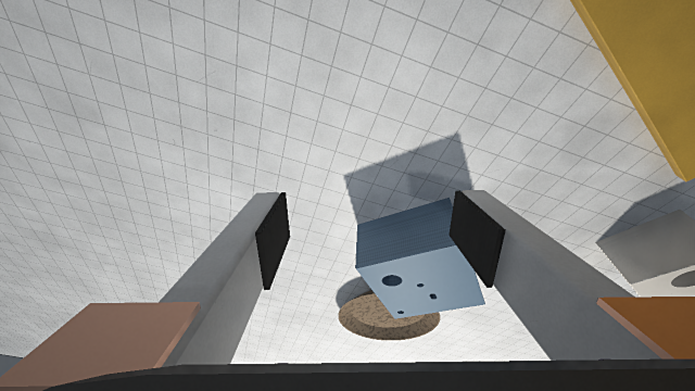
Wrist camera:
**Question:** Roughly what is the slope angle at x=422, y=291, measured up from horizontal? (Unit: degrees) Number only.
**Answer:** 1

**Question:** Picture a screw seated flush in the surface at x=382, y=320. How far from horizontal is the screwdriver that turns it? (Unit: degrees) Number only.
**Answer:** 90

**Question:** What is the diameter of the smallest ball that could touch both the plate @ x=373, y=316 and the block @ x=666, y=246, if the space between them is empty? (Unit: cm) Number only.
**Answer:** 18

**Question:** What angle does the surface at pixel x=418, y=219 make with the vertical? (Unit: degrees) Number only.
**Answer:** 0

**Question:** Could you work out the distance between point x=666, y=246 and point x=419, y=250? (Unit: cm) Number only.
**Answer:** 21

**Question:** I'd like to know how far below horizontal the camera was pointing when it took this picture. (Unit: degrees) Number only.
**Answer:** 50

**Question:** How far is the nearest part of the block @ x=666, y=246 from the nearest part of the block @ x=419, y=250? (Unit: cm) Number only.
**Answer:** 12

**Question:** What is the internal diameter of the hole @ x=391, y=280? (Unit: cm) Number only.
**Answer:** 2

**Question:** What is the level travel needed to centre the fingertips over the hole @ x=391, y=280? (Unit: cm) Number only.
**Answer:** 13

